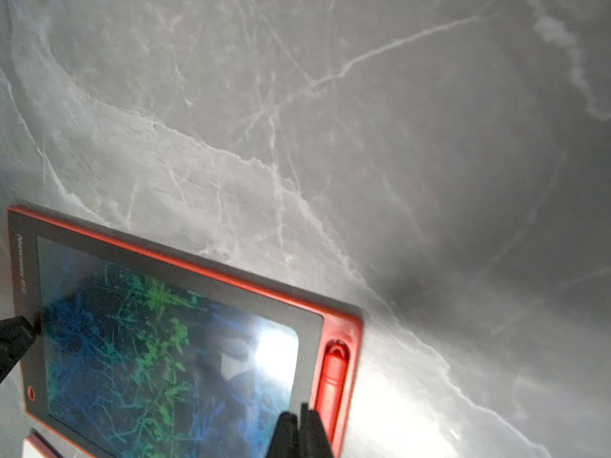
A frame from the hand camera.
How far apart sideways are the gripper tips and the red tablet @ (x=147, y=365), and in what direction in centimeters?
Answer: 7.2 cm left
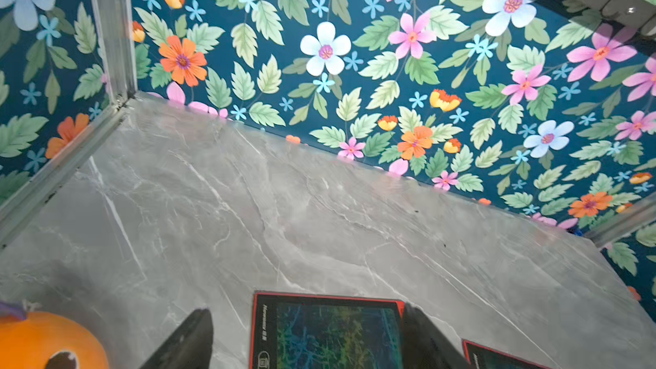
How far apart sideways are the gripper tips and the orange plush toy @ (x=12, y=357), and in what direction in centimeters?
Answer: 19.6 cm left
